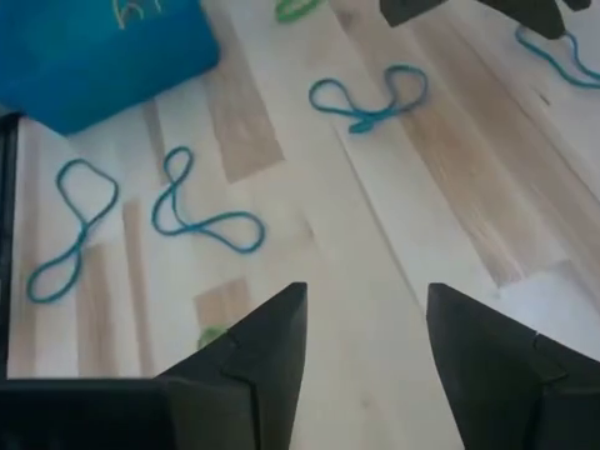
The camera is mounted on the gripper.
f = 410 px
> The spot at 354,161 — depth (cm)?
29.0 cm
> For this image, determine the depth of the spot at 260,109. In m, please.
0.337 m
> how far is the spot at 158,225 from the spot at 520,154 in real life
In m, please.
0.262 m
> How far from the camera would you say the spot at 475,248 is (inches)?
9.4 in
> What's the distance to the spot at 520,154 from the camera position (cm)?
25.7 cm
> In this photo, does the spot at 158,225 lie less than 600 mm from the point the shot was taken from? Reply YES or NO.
YES
